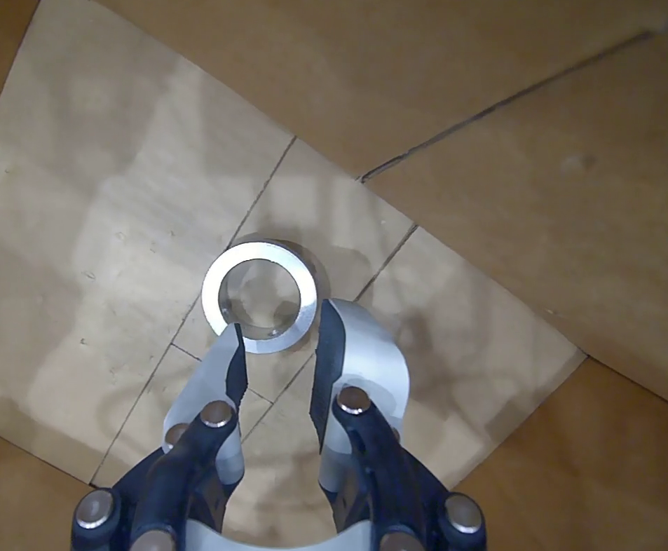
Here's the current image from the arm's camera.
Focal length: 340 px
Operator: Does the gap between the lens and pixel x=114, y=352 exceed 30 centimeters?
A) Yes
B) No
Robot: B) No
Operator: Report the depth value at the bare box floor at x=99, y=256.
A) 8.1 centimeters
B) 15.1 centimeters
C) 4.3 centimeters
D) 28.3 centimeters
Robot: B) 15.1 centimeters
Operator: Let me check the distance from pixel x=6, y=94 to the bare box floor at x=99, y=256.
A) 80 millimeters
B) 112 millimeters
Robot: A) 80 millimeters
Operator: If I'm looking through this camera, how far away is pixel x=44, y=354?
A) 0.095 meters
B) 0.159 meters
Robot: B) 0.159 meters
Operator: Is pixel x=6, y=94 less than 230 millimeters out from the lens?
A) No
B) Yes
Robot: B) Yes
